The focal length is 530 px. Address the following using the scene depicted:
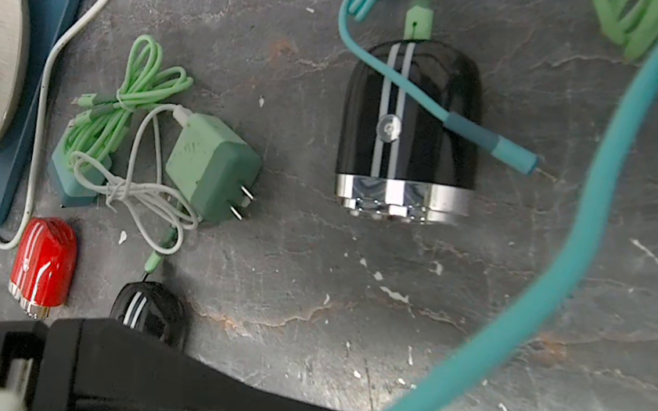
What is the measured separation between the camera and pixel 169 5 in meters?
0.33

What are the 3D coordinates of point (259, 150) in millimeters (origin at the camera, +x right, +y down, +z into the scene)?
(-41, -29, 293)

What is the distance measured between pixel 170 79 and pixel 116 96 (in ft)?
0.12

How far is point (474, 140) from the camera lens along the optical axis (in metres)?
0.20

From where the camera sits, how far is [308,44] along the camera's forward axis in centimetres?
27.7

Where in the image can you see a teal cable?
[562, 257]

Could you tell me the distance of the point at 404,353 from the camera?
25.0 cm

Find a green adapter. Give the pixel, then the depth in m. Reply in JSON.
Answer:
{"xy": [213, 166], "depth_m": 0.275}

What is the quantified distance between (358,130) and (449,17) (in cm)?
6.3

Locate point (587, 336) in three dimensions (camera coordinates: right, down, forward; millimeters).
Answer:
(88, 43, 215)

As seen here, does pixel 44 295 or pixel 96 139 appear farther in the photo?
pixel 44 295

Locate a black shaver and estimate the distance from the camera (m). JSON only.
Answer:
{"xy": [409, 126], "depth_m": 0.214}

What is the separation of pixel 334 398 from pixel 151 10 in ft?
0.85

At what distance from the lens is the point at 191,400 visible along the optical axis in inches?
4.94

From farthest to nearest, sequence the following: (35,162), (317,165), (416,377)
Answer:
1. (35,162)
2. (317,165)
3. (416,377)

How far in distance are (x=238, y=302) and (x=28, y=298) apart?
189mm

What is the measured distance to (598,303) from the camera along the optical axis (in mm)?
214

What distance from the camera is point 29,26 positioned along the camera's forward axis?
1.334ft

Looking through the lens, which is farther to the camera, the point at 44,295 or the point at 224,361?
the point at 44,295

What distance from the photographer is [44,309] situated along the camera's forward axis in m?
0.38
